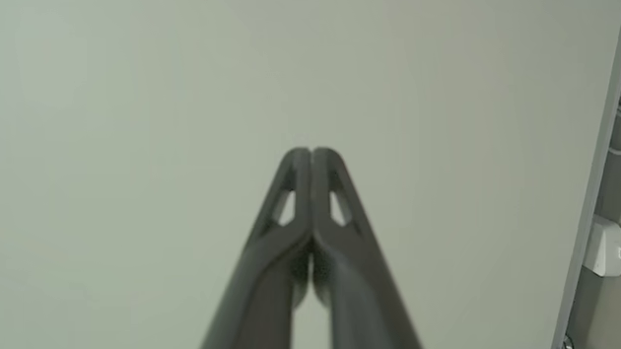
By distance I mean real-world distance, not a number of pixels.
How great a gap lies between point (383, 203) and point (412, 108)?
0.538 feet

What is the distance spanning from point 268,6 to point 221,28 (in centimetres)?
7.0

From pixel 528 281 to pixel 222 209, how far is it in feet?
1.791

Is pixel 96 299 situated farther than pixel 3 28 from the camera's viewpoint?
Yes

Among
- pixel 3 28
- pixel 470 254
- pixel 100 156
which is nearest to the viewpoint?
pixel 3 28

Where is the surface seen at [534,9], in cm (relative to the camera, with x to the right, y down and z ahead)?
(29.8, -22.0, 62.1)

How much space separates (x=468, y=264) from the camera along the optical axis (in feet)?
2.735

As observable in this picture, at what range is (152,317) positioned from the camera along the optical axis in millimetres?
888

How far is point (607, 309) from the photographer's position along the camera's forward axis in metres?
0.876

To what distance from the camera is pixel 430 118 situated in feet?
2.291

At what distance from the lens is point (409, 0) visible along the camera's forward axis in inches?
24.17

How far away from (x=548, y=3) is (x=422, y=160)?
0.907 feet

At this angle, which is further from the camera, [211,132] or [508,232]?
[508,232]

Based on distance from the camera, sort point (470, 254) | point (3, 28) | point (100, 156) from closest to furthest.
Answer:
point (3, 28) < point (100, 156) < point (470, 254)

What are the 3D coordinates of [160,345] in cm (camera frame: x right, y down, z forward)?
(-28.0, 31.6, 92.2)

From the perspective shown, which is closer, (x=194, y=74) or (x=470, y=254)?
(x=194, y=74)

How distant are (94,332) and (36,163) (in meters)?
0.354

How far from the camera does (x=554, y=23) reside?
0.630 meters

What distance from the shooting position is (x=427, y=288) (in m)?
0.860

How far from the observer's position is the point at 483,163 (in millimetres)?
736

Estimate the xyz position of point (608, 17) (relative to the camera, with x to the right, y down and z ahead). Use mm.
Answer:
(404, -213, 627)

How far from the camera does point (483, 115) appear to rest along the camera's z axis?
0.697 m

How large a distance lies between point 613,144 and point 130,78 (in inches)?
30.93
